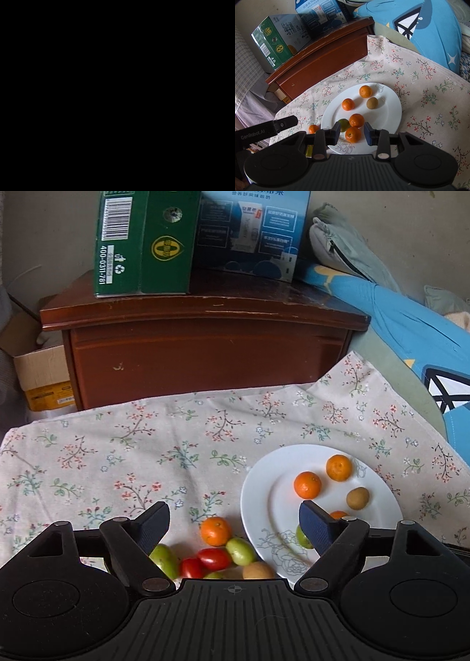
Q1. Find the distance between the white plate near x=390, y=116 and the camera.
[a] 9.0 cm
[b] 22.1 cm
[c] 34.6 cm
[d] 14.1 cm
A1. b

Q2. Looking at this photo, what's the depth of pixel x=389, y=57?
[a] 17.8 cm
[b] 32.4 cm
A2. b

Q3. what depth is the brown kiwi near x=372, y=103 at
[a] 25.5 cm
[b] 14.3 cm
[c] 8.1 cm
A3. a

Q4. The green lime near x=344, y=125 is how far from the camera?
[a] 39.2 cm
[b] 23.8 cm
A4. b

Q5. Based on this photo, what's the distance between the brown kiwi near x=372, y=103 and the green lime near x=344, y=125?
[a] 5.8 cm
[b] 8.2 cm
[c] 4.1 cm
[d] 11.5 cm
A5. b

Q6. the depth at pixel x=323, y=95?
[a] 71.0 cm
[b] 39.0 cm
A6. b

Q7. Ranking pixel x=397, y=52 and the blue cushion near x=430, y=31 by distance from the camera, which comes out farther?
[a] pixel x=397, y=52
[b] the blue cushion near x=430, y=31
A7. a

